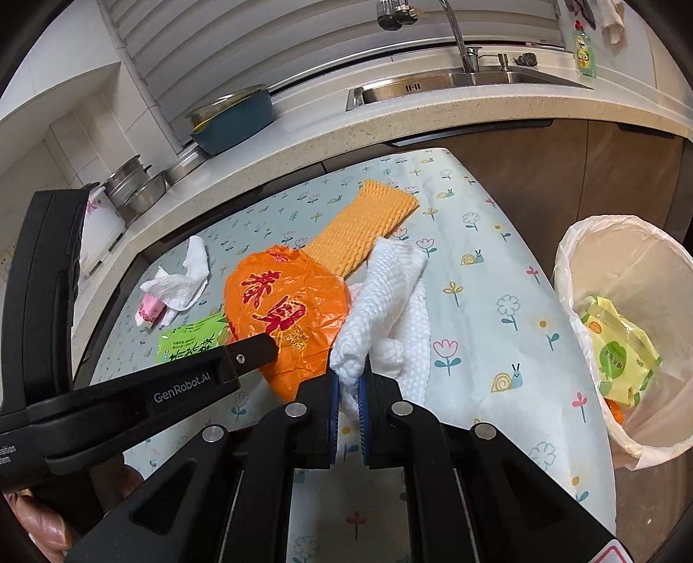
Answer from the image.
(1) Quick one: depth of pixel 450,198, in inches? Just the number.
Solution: 9.6
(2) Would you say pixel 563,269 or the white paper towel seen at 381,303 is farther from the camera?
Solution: pixel 563,269
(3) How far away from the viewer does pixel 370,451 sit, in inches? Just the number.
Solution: 2.6
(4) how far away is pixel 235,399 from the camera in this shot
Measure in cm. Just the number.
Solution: 18.2
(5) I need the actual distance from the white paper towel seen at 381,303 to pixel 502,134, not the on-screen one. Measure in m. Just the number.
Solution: 0.389
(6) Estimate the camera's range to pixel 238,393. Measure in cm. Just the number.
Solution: 18.5
